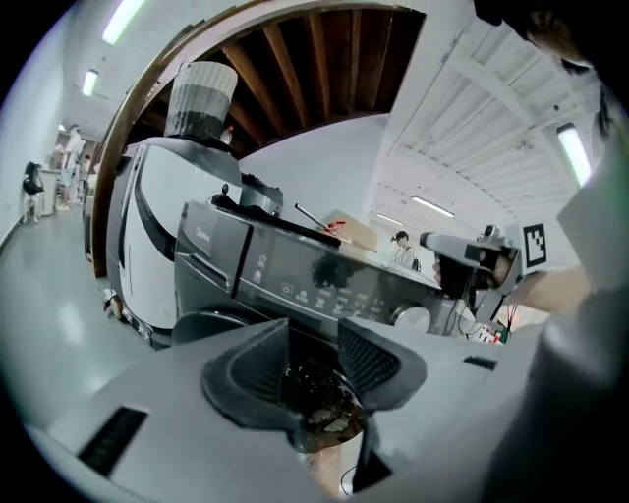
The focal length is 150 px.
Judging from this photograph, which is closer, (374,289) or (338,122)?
(374,289)

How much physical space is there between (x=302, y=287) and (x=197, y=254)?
8.83 inches

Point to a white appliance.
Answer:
(147,236)

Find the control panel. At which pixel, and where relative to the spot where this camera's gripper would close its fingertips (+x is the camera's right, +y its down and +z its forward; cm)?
(315, 279), offset (-0.1, -1.0, 10.3)

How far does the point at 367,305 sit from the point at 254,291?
7.07 inches

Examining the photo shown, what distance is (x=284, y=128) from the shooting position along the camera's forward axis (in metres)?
1.452

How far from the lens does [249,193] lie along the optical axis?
1123 millimetres

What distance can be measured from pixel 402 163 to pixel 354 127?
1.573 m

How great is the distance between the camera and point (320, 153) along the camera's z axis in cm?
156.2

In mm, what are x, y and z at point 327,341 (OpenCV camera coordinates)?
(27, 148, 216)

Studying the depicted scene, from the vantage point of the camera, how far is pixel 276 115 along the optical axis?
1.205 metres

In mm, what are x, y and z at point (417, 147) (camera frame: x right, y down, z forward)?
(1721, -1660, 1822)

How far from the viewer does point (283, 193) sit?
67.09 inches

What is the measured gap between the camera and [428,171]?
2026mm

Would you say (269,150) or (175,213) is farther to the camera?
(269,150)

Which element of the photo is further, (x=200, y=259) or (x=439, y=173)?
(x=439, y=173)

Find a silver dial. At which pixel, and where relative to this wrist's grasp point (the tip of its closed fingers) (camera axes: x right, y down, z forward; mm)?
(412, 317), offset (142, 48, 74)

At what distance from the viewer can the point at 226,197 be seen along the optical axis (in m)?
0.373

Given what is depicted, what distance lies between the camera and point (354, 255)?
223mm

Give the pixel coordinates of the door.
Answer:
(201, 325)

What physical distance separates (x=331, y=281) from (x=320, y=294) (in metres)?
0.025
